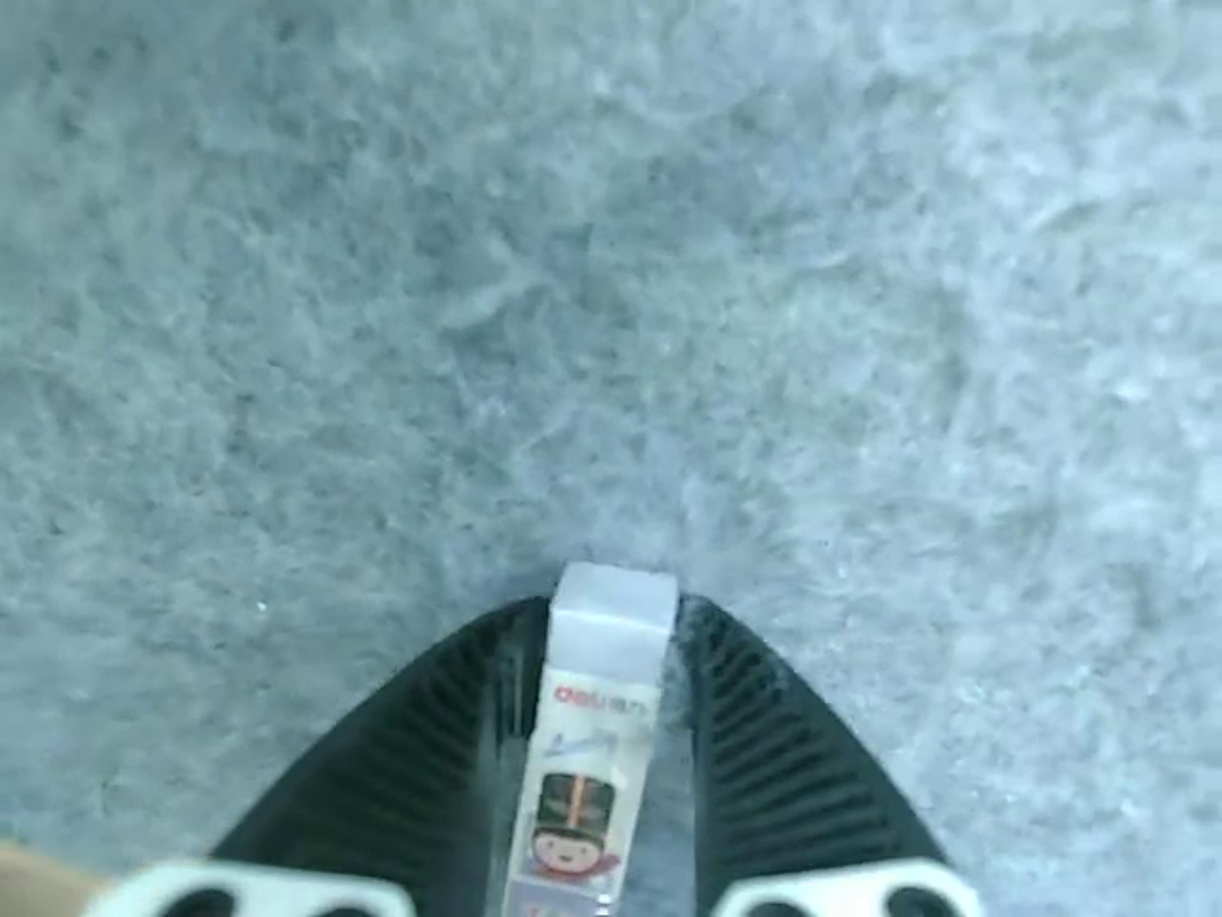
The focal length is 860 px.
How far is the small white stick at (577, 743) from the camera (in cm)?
10.7
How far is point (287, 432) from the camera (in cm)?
11.8
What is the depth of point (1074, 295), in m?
0.105
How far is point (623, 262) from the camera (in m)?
0.108
